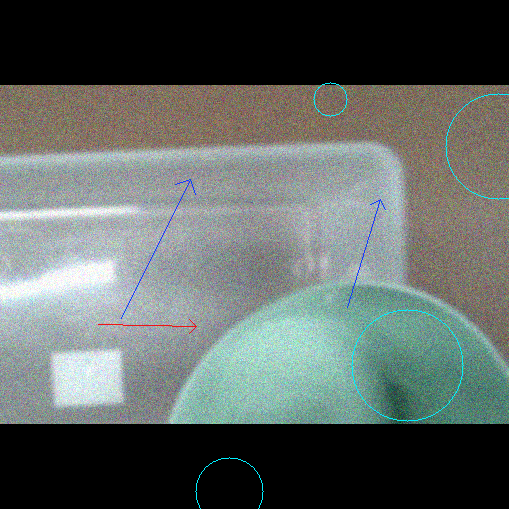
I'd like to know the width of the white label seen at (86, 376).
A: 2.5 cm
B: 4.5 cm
B
